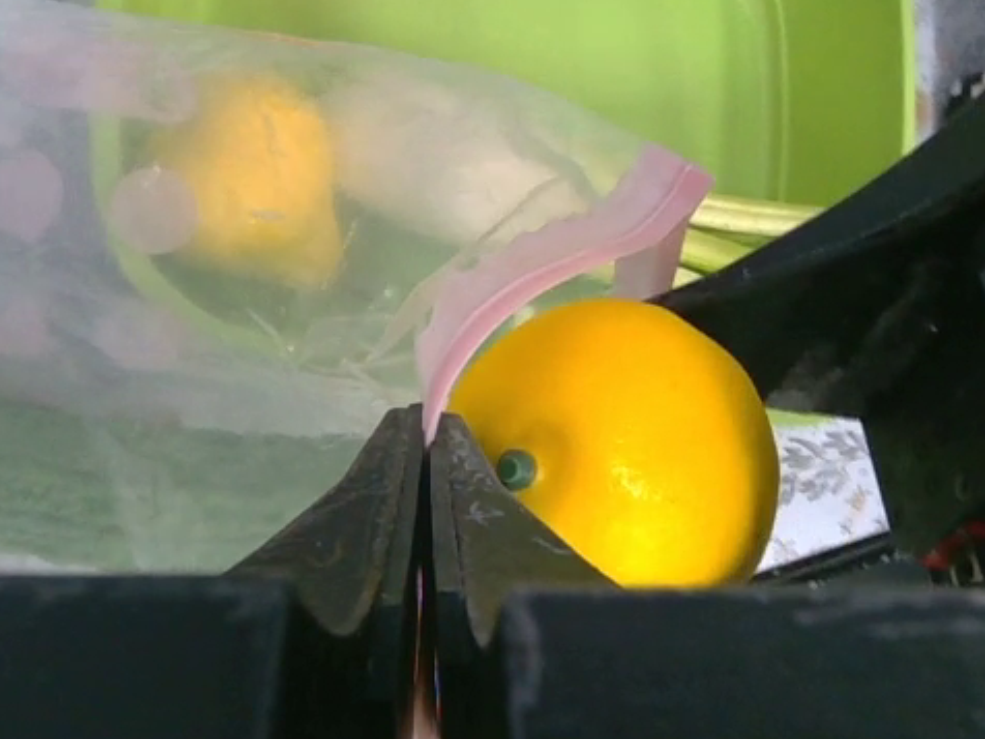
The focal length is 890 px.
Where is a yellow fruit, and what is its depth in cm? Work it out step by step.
Position in the image: (607, 404)
Opposite edges: (515, 329), (761, 551)
Size in pixels = √((761 - 515)² + (551 - 329)²) = 331 px
Real size ≈ 5.5 cm
Depth = focal length × real size / size in pixels = 890 × 5.5 / 331 = 14.8 cm
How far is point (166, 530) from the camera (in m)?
0.329
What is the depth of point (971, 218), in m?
0.164
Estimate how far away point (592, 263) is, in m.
0.160
